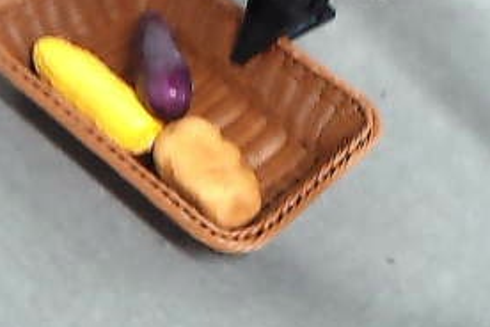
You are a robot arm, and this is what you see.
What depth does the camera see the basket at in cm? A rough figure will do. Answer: 67 cm
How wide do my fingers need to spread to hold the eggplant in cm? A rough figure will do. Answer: 4 cm
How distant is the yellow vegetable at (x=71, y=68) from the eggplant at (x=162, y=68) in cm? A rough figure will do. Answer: 7 cm
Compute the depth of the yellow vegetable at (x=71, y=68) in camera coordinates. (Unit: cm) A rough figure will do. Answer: 61 cm
